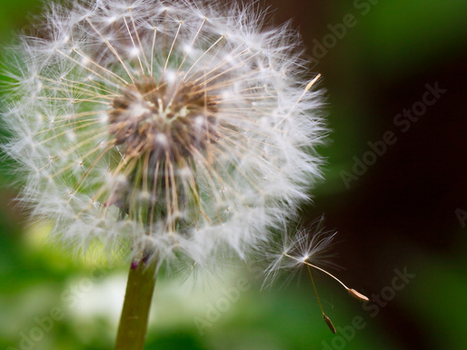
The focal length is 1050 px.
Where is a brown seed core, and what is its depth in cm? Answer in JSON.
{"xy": [163, 120], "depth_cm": 13.6}
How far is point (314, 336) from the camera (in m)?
0.199
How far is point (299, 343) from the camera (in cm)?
19.9
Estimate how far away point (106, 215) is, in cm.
13.9
